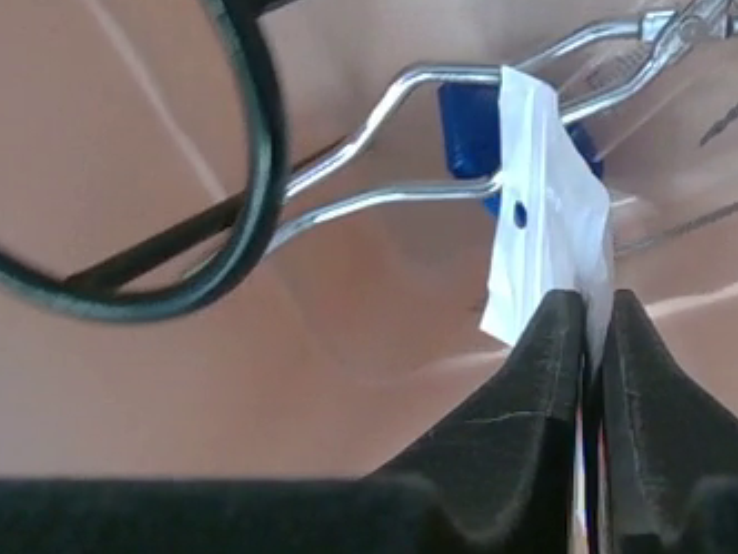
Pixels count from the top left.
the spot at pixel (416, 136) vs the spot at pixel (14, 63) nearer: The spot at pixel (14, 63).
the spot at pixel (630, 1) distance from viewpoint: 0.226 m.
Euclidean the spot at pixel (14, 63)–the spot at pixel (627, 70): 0.138 m.
